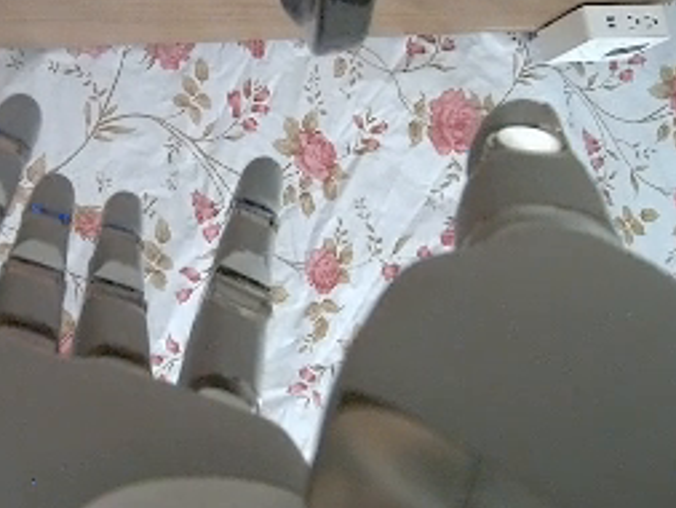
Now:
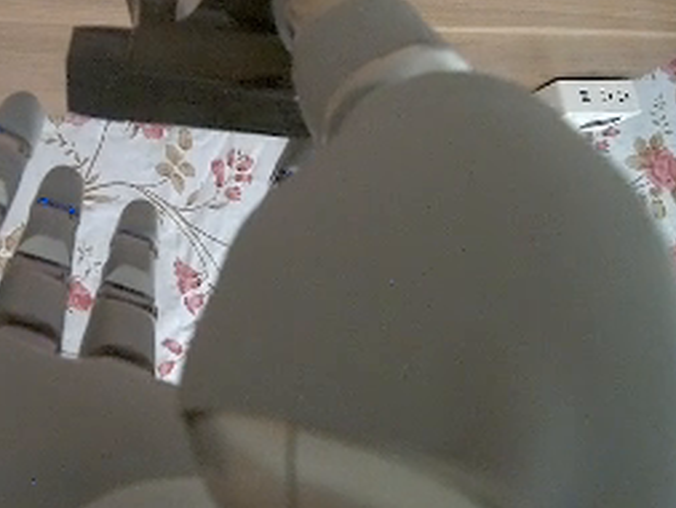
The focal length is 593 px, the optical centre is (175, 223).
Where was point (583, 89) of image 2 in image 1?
[610, 15]
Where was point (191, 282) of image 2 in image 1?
[207, 212]
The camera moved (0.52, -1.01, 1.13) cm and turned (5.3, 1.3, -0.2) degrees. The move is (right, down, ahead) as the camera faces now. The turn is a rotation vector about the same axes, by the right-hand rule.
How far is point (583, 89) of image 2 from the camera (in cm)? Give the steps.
In image 1: (610, 15)
Lens distortion: small, but non-square pixels can throw off triangulation
Estimated depth ≈ 77.3 cm
